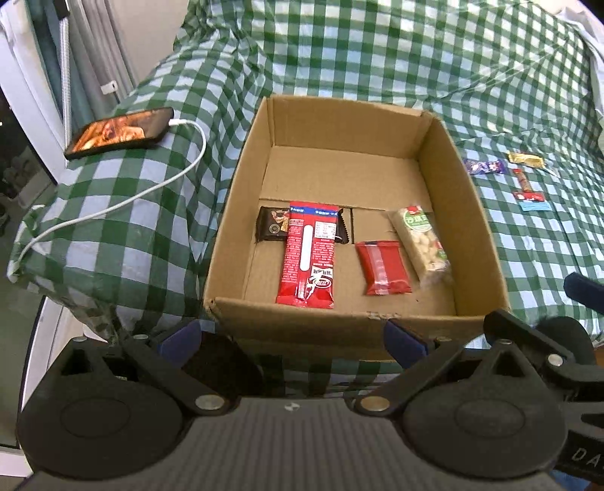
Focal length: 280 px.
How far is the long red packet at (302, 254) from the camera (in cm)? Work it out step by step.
Actual size: about 5.7 cm
Edge pixels: (285, 252), (333, 258)
Apparent size = sqrt((333 - 285)^2 + (258 - 252)^2) = 48 px
Depth = focal length * actual size / apparent size = 280 * 5.7 / 48 = 33.2 cm
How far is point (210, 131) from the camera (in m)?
0.400
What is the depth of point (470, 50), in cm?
47.2
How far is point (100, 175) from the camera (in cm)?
25.9
